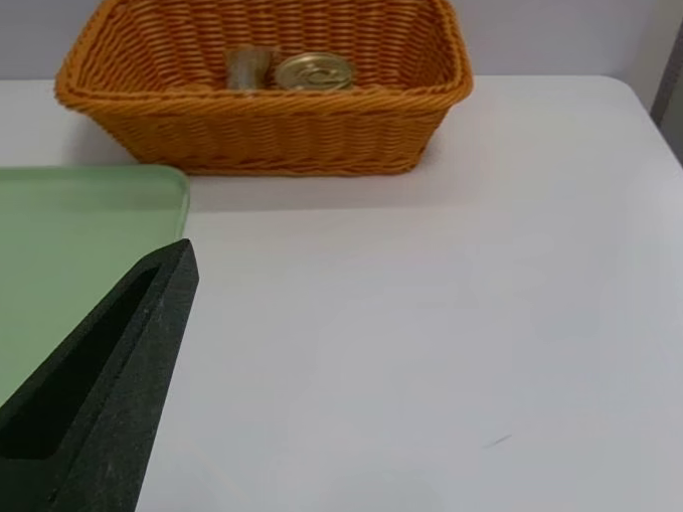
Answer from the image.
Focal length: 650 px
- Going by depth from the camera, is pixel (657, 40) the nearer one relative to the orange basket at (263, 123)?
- no
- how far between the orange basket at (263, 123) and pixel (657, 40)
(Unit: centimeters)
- 41.3 cm
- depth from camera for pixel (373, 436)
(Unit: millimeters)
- 353 mm
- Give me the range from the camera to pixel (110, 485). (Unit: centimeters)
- 8.4 cm
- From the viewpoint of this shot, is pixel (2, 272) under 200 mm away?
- no
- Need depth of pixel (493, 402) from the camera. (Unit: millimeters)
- 365 mm
